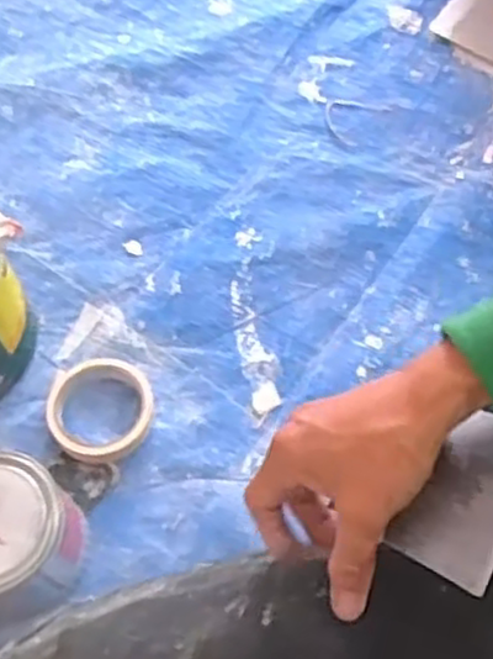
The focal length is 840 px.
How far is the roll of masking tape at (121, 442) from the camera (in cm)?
76.8
